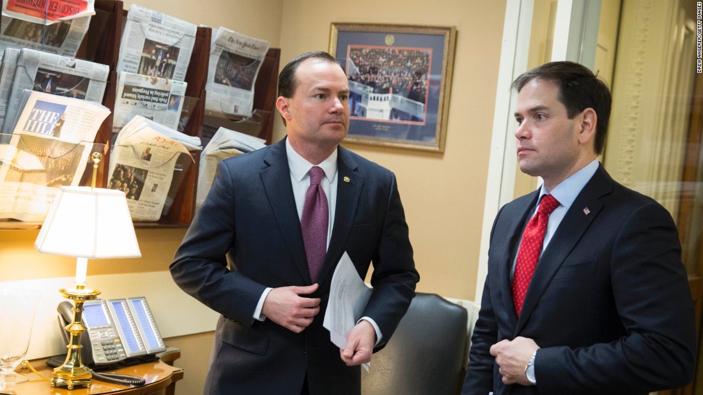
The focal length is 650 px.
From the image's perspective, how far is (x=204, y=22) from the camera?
9.67 feet

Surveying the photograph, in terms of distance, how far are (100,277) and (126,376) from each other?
0.50 m

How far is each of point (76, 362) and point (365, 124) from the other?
1.67 meters

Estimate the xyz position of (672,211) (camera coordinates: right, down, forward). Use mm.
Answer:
(1074, 47, 2189)

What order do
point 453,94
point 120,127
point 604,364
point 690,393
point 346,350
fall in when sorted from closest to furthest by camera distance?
point 604,364, point 346,350, point 690,393, point 120,127, point 453,94

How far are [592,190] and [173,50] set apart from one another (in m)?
1.83

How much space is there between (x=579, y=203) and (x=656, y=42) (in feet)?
3.43

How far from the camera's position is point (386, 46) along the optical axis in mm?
3137

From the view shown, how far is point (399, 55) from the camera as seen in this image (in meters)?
3.11

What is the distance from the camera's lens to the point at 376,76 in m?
3.15

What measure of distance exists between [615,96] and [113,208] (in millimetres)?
1817

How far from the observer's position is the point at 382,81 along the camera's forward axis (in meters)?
3.14

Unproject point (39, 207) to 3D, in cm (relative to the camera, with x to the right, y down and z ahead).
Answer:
(-108, 4, 226)

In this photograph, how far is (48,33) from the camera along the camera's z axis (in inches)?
87.5

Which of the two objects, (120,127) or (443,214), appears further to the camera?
(443,214)

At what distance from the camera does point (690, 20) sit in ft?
7.02

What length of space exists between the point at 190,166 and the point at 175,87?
0.33 metres

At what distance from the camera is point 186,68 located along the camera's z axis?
2.75 meters

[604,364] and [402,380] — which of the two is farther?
[402,380]

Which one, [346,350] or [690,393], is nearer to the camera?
[346,350]

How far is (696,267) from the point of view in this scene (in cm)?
213

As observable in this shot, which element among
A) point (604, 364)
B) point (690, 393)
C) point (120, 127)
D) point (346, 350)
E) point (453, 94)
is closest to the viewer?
point (604, 364)

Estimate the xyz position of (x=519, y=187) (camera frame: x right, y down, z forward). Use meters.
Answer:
(0.72, -0.04, 2.78)
